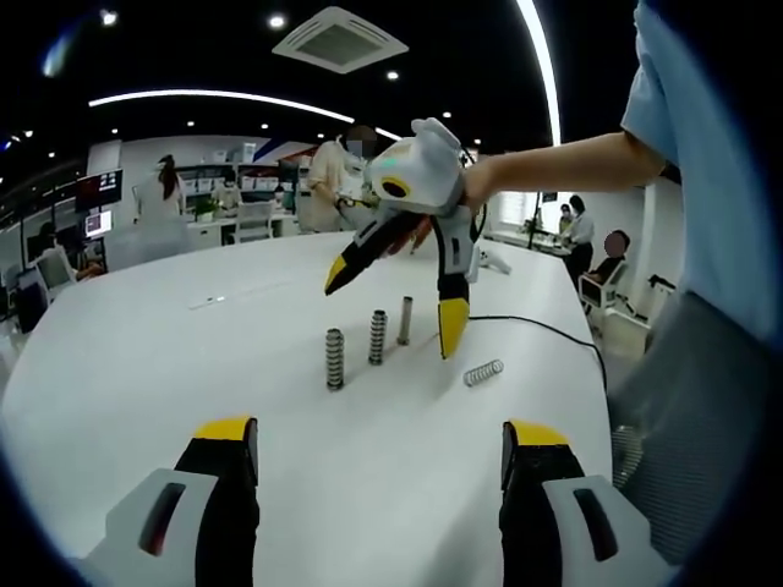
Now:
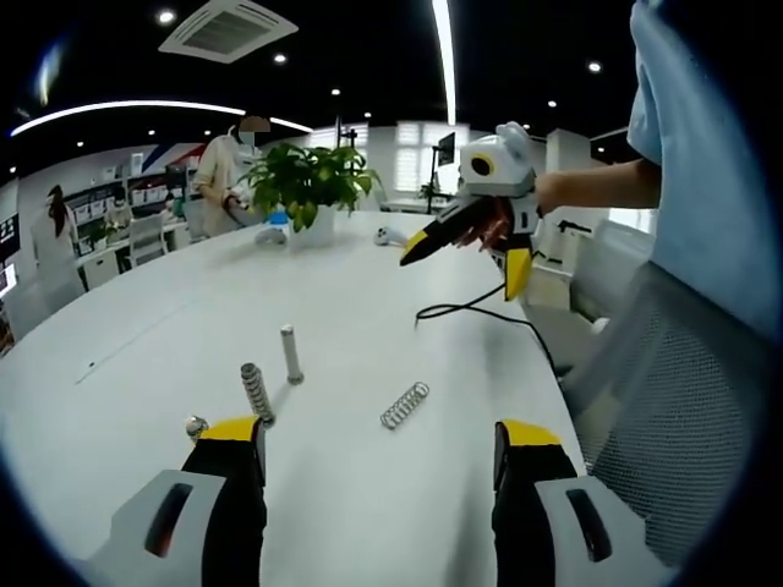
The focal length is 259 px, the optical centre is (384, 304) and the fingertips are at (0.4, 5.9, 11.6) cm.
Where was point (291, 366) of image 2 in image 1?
[403, 329]
